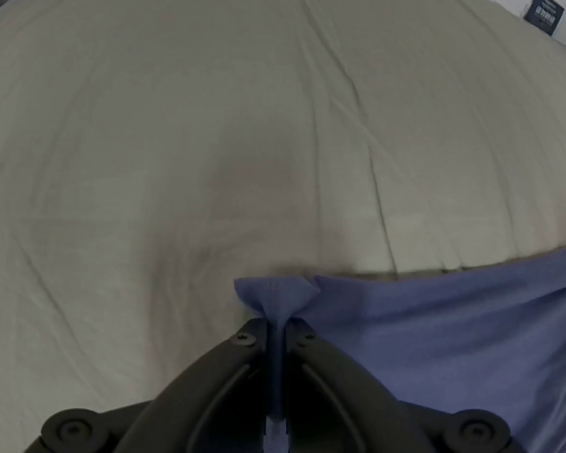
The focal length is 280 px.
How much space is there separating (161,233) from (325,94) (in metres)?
0.150

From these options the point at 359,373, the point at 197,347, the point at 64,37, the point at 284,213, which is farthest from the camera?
the point at 64,37

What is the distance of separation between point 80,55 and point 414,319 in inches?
14.64

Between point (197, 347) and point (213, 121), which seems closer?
point (197, 347)

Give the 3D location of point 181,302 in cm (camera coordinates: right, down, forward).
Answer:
(-5.1, 3.9, 13.0)

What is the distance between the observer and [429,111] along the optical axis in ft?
0.634

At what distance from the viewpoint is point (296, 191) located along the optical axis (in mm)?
156

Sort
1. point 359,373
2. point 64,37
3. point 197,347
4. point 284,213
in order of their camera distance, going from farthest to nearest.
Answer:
point 64,37
point 284,213
point 197,347
point 359,373

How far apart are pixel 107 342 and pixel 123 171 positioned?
0.337ft

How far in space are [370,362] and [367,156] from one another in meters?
0.124

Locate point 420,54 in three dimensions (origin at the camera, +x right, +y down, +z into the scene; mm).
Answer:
(147, -177, 228)

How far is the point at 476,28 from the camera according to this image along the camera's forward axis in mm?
297

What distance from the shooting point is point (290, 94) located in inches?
7.28

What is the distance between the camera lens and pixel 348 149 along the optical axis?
17.0cm

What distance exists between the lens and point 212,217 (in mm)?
147

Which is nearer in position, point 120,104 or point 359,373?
point 359,373

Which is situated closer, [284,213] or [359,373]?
[359,373]

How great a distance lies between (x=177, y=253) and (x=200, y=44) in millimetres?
190

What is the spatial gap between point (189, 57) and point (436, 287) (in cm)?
25.1

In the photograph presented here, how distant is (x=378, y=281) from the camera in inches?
5.49

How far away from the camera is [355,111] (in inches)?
7.23

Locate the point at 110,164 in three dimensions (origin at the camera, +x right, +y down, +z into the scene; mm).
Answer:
(-113, -38, 154)

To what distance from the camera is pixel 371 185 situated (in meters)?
0.162
